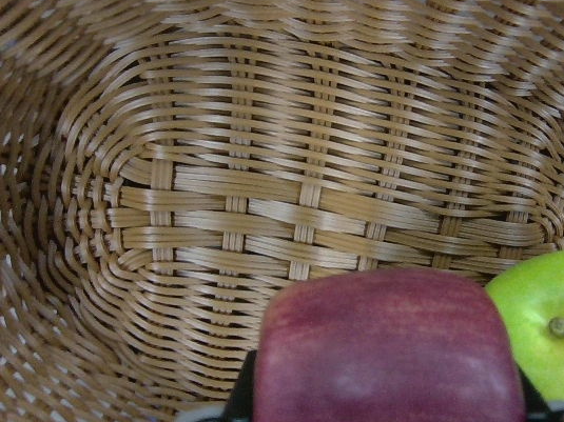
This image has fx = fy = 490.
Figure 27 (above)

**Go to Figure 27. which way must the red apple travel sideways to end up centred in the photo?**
Left

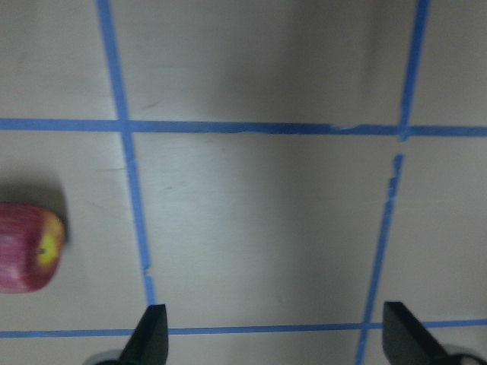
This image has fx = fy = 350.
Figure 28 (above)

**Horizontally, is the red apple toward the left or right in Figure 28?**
Left

